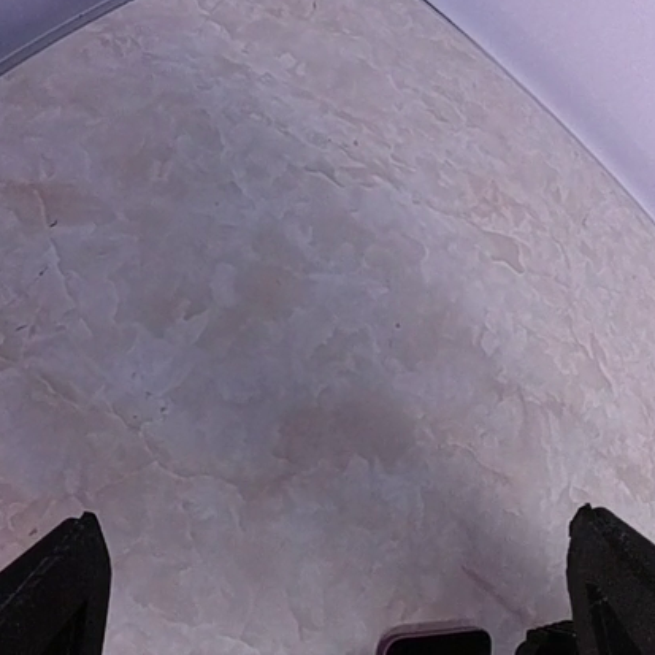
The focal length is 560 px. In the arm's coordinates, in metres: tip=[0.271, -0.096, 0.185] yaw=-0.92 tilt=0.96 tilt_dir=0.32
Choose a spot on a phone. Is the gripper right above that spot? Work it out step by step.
Phone: pixel (430, 632)
Spot straight below the gripper: (178, 528)
Gap right in the picture ≈ 0.139 m
Gap up in the picture ≈ -0.065 m
Picture right, in the arm's axes = (cos(yaw), sin(yaw)) = (cos(-0.92), sin(-0.92)) = (0.606, -0.796)
Picture up, in the arm's axes = (-sin(yaw), cos(yaw)) = (0.796, 0.606)
Move = gap right × picture right + gap up × picture up = 0.139 × (0.606, -0.796) + (-0.065) × (0.796, 0.606) = (0.032, -0.150) m
New position = tip + move = (0.271, -0.096) + (0.032, -0.150) = (0.303, -0.246) m
Length of the move = √(0.032² + (-0.150)²) = 0.153 m
Lined up (within 0.02 m)? 0.153 ≥ 0.02, so no
